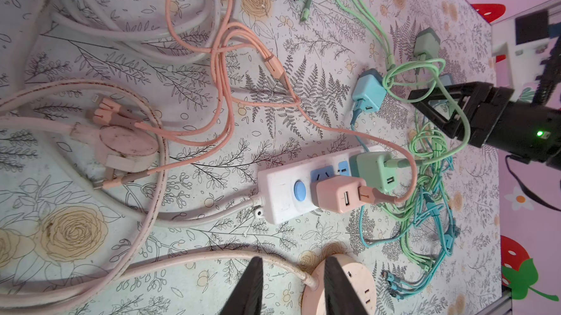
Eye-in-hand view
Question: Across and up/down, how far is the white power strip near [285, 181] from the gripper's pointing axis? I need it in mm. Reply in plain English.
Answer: To line the gripper up with the white power strip near [285, 181] in its own frame, it should move 7 millimeters to the left and 41 millimeters down.

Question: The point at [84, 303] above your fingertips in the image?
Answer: No.

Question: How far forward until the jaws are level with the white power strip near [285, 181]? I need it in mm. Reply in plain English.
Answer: Counting only the direction the gripper points, the white power strip near [285, 181] is ahead of the jaw tips by 120 millimeters.

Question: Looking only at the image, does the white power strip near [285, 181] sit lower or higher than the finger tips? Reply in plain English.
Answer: In the image, the white power strip near [285, 181] appears higher than the finger tips.

